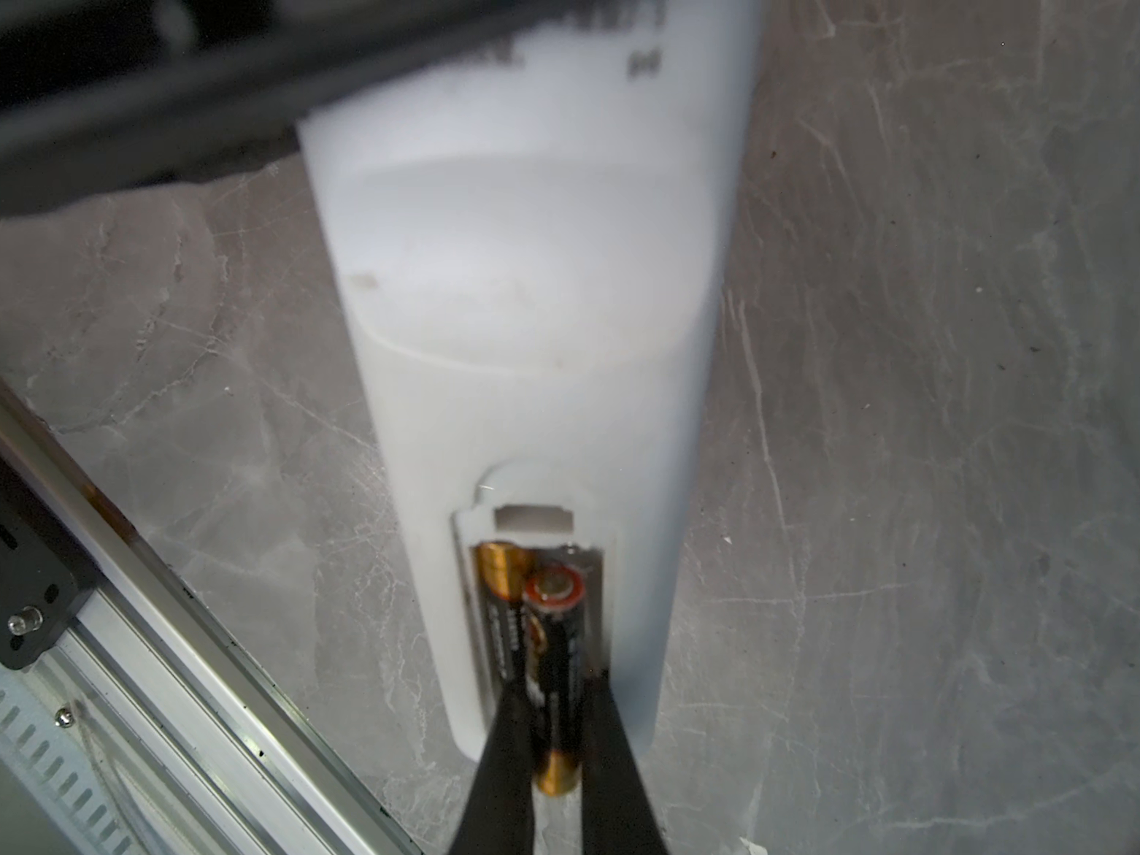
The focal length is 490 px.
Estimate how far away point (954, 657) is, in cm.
18.9
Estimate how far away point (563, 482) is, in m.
0.070
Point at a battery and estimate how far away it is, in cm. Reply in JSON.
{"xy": [552, 597], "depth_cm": 7.8}
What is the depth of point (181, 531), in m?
0.236
